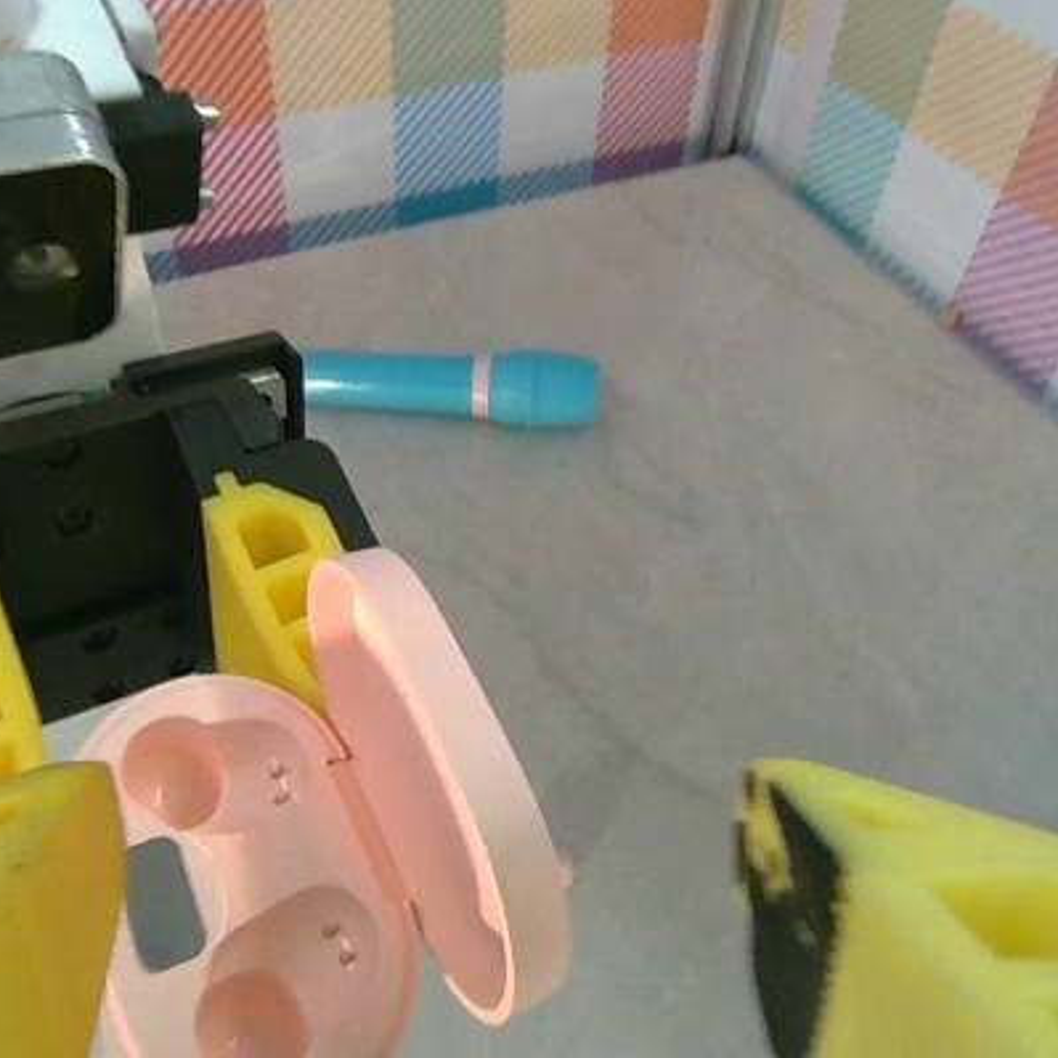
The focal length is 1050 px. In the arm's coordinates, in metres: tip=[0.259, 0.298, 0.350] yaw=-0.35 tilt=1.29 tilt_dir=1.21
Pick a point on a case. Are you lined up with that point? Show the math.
Case: at (351, 844)
Where the gripper would land if it went straight down: (414, 1012)
Offset right in the picture ≈ -0.008 m
Offset up in the picture ≈ 0.020 m
Picture right, in the arm's axes = (cos(yaw), sin(yaw)) = (cos(-0.35), sin(-0.35)) = (0.939, -0.343)
Picture up, in the arm's axes = (-sin(yaw), cos(yaw)) = (0.343, 0.939)
Move = offset right × picture right + offset up × picture up = -0.008 × (0.939, -0.343) + 0.020 × (0.343, 0.939) = (-0.001, 0.022) m
New position = tip + move = (0.259, 0.298) + (-0.001, 0.022) = (0.258, 0.320) m
Distance to move = √((-0.001)² + 0.022²) = 0.022 m
Lined up (within 0.02 m)? 0.022 ≥ 0.02, so no
